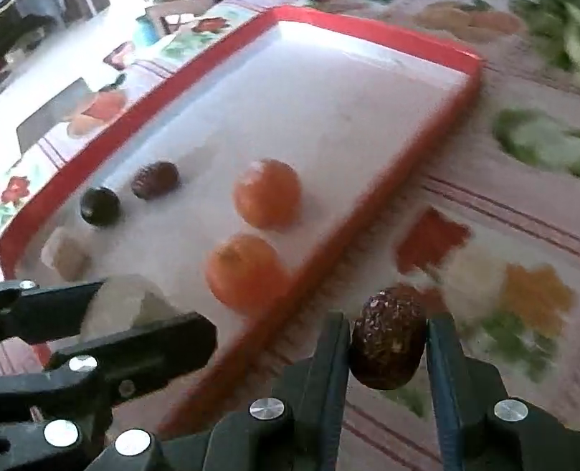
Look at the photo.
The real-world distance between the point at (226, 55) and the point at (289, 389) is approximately 306 mm.
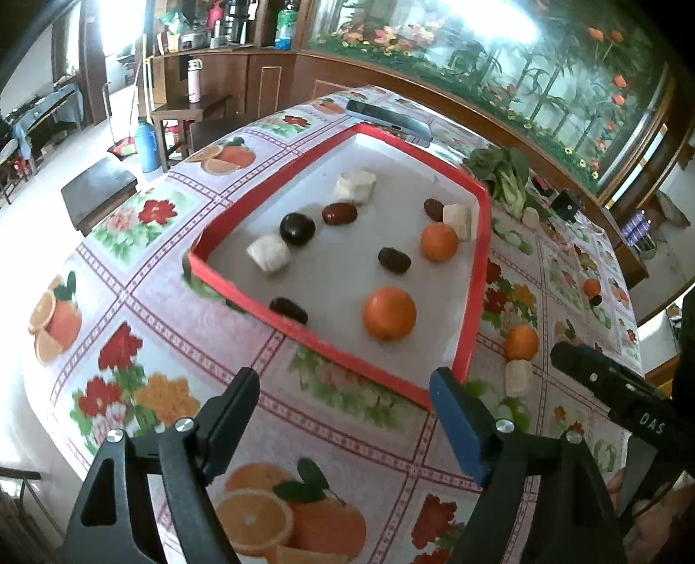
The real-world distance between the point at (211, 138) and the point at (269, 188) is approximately 865 mm.
